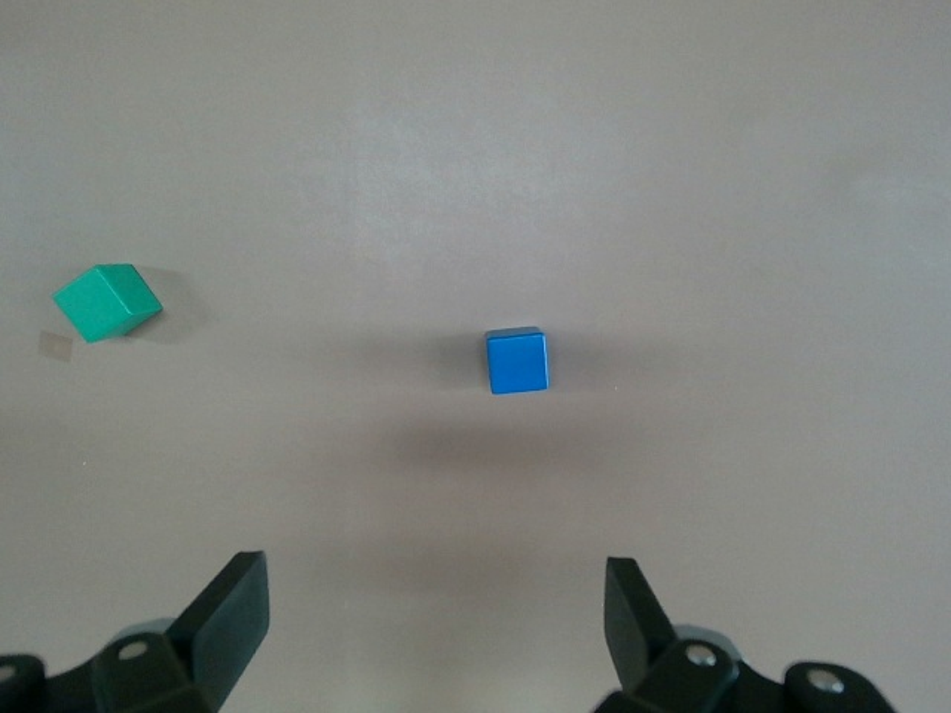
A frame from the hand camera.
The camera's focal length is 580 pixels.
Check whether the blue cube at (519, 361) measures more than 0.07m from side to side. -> Nope
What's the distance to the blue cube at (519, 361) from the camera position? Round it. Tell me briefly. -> The depth is 0.49m.
